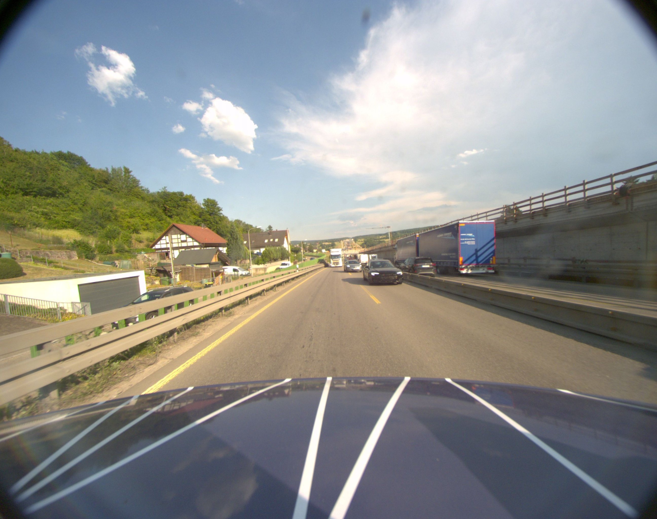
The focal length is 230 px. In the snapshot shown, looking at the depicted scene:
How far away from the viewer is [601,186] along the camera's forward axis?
13.0 metres

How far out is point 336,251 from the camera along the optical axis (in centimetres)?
5038

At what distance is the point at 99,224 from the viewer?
43.0 meters

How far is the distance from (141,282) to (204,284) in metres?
5.23

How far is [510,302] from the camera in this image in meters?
6.22

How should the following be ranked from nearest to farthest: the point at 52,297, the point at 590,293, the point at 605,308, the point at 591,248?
the point at 605,308 → the point at 590,293 → the point at 52,297 → the point at 591,248

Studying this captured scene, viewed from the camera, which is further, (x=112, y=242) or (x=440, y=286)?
(x=112, y=242)

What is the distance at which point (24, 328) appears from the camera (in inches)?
451

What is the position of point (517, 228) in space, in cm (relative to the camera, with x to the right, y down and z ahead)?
(1576, -277, 1940)

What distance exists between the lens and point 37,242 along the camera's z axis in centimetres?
2944

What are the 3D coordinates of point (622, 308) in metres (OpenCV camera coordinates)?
(8.45, 1.35, 6.67)

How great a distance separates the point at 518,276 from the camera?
658 inches

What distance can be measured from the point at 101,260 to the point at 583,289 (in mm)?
46747

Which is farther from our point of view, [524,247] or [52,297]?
[524,247]

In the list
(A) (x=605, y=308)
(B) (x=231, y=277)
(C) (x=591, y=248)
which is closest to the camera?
(A) (x=605, y=308)

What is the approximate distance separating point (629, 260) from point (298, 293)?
1850 centimetres

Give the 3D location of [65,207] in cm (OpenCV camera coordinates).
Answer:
(-4557, -944, 3984)

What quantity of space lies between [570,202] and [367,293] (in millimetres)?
15181

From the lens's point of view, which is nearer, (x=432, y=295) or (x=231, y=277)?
(x=432, y=295)

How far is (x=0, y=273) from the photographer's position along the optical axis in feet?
56.5

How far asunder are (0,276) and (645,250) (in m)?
41.7

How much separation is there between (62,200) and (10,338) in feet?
158

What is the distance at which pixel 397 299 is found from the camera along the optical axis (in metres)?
9.22
